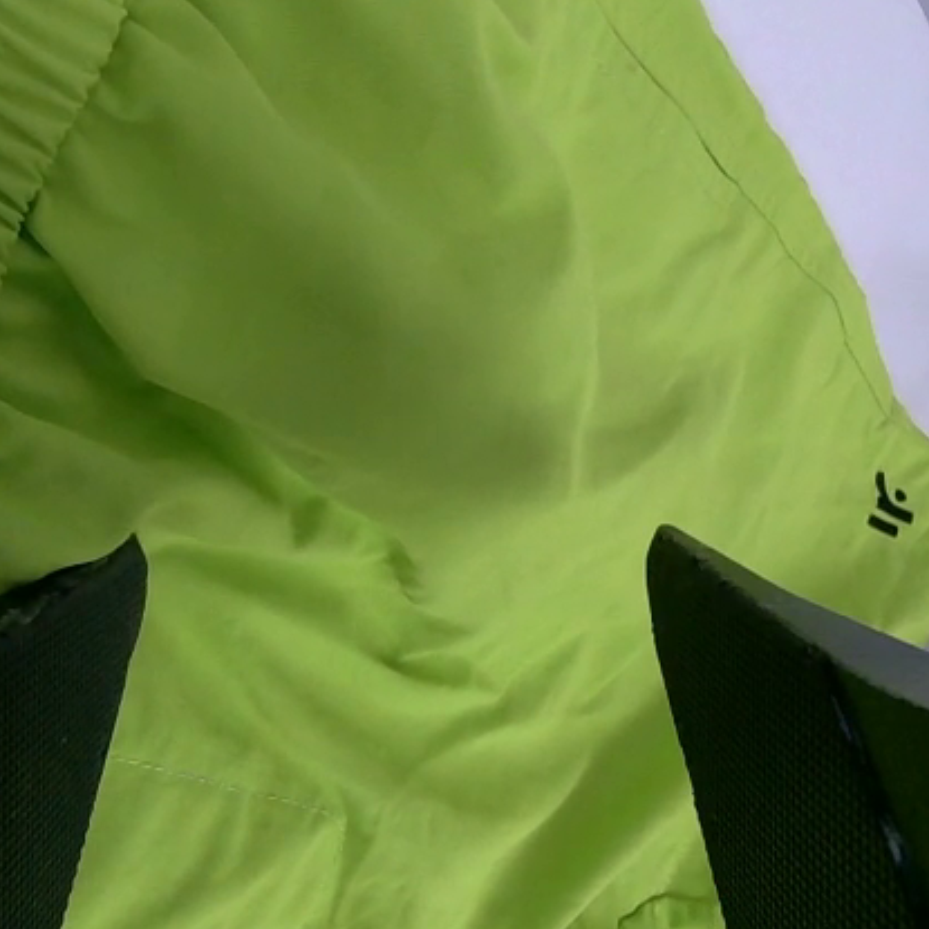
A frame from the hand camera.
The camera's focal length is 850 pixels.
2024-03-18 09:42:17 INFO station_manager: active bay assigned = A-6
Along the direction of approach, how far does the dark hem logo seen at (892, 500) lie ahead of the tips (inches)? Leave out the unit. 6.4
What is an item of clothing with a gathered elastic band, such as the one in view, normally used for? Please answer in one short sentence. It is normally worn on the body.
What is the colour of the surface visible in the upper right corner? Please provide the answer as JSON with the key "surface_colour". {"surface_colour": "white"}
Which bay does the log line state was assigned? Bay A-6
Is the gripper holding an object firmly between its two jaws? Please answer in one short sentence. No, the jaws are open and nothing is held firmly between them.
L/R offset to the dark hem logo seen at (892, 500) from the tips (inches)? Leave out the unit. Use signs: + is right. +9.6
